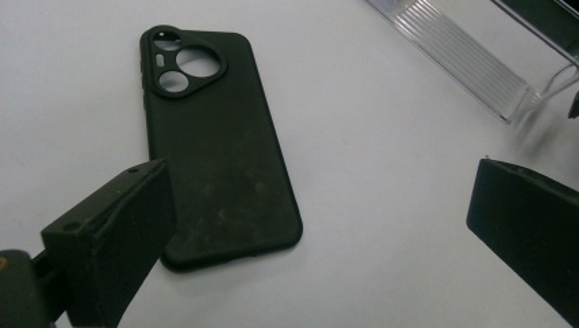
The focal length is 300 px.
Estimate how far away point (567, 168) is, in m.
0.286
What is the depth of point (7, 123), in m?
0.158
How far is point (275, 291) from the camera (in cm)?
15.8
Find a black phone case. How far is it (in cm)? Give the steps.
Position in the image: (209, 125)
Endpoints: (149, 150), (275, 136)
Size in the image = √((275 - 149)² + (150 - 136)²) = 127 px
Actual size ≈ 7.5 cm
Depth = focal length × actual size / size in the image = 300 × 7.5 / 127 = 17.7 cm
